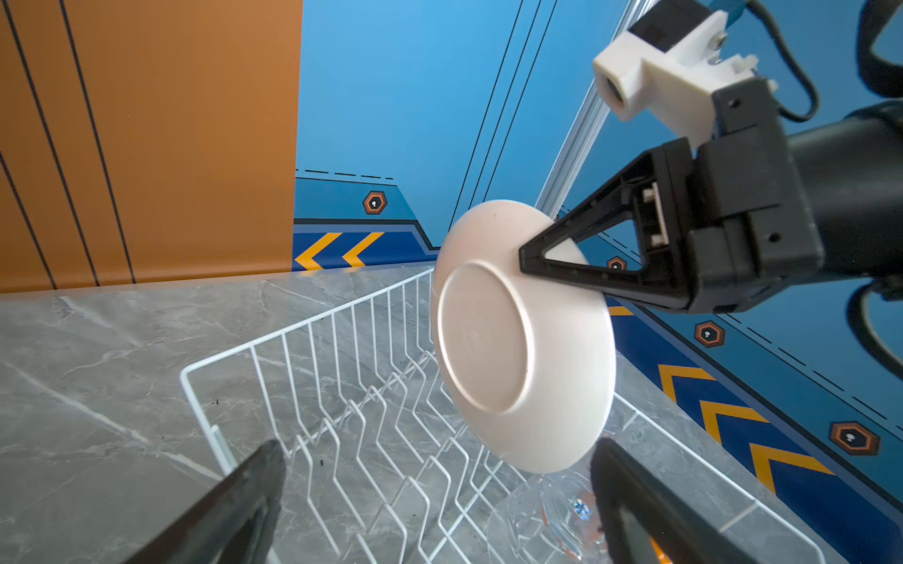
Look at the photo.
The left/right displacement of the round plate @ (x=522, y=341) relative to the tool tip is 5 cm to the right.
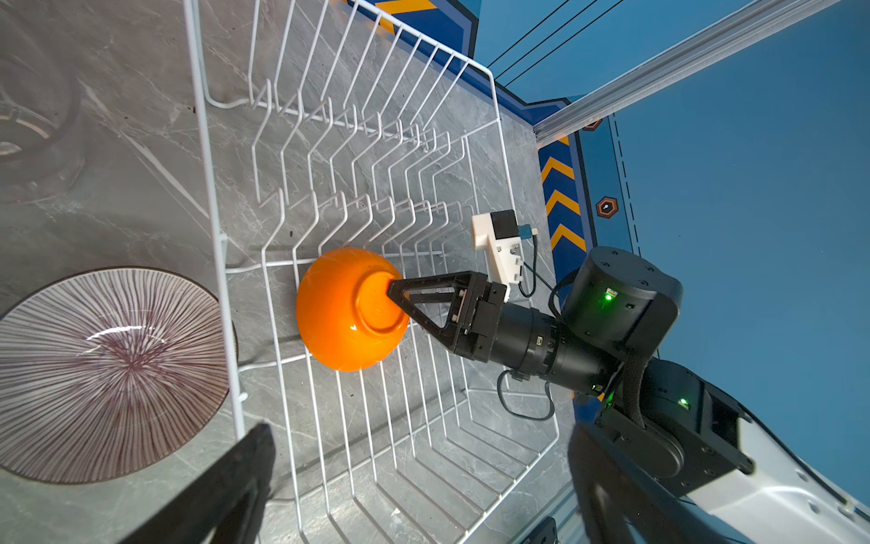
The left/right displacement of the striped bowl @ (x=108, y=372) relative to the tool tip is 22 cm to the left.
